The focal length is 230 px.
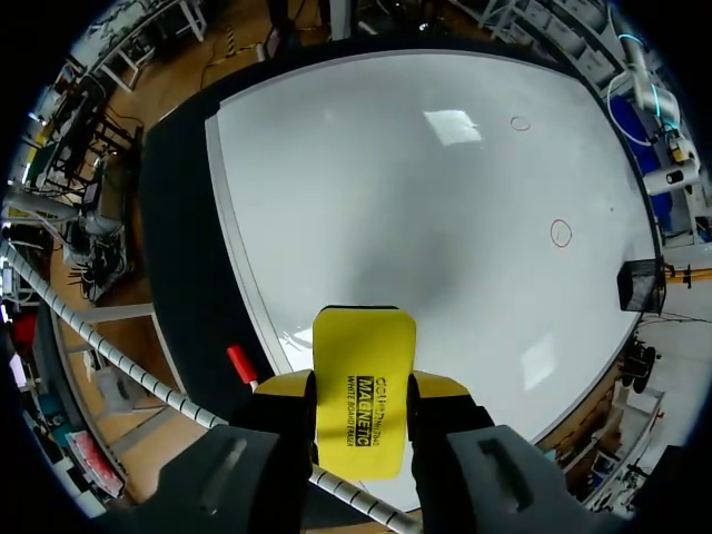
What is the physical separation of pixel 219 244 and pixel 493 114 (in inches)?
13.89

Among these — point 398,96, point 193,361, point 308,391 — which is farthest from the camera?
point 398,96

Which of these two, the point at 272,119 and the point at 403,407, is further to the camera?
the point at 272,119

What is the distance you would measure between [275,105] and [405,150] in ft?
0.519

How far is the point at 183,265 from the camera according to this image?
19.3 centimetres

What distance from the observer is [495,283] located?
20.3 cm

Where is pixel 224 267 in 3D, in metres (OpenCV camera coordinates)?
(-0.130, -0.005, 0.195)

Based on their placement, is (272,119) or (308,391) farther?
(272,119)

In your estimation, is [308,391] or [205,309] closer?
[308,391]

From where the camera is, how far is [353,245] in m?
0.199

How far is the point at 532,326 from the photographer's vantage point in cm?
20.3

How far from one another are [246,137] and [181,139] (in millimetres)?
111

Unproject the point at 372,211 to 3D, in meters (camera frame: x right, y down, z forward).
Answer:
(0.009, -0.053, 0.201)

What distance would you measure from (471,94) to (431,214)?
0.196 meters

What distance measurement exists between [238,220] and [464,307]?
226 millimetres

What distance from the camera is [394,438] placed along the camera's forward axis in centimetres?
9.3

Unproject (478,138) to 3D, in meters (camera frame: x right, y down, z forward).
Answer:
(0.133, -0.152, 0.210)

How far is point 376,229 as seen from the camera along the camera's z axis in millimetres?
200

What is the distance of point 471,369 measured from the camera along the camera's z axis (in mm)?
198

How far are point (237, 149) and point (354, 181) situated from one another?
0.443ft

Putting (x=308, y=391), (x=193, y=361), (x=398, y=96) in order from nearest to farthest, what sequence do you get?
(x=308, y=391) < (x=193, y=361) < (x=398, y=96)

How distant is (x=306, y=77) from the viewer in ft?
0.680

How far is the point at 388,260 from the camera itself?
19.9cm
